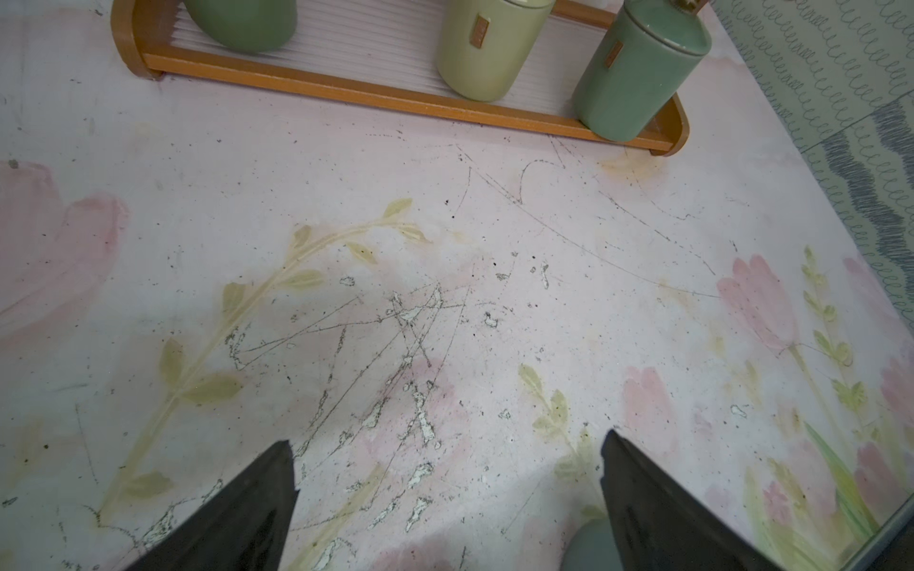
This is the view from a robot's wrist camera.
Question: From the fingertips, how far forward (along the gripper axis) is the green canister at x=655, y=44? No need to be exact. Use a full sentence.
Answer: For the fingertips to be even with the green canister at x=655, y=44, the arm must advance 23 cm.

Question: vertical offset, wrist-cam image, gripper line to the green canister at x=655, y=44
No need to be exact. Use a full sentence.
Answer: The TCP, moving up or down in the tool frame to center on the green canister at x=655, y=44, needs to go 13 cm up.

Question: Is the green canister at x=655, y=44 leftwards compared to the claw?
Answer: nope

